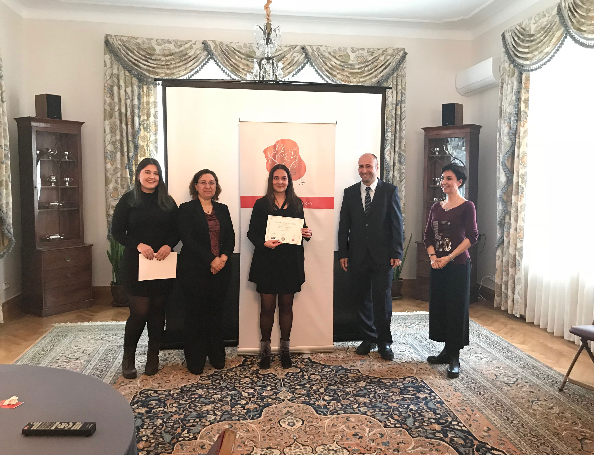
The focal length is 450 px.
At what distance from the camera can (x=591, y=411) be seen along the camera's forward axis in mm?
2721

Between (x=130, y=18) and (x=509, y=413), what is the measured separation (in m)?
5.47

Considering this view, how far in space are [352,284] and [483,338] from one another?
144 cm

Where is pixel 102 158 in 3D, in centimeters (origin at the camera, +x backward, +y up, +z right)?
(-541, 83, -233)

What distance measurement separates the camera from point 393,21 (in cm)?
561

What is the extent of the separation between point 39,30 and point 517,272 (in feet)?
19.5

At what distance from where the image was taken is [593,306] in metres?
3.74

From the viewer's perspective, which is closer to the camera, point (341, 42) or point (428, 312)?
point (428, 312)

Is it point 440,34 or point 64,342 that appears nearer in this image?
point 64,342

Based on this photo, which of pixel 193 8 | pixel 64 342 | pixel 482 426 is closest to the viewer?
pixel 482 426

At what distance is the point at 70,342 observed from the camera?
4.02 meters

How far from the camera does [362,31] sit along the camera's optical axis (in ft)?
18.7

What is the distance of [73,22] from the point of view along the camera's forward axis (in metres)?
5.25

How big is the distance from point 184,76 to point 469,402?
4595 mm

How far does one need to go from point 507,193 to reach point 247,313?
3083 millimetres

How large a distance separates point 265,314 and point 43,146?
10.9 feet

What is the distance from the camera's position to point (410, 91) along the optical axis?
5.88 m

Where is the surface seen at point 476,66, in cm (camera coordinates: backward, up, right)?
(-541, 193, 215)

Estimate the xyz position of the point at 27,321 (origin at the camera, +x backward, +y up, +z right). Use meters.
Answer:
(-4.63, -0.96, -2.77)

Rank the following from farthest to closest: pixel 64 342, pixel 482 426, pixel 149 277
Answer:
pixel 64 342 → pixel 149 277 → pixel 482 426

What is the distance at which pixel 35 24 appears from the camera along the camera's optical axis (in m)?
5.20

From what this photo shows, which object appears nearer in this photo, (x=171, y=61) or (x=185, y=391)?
(x=185, y=391)

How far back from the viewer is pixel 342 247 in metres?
3.69
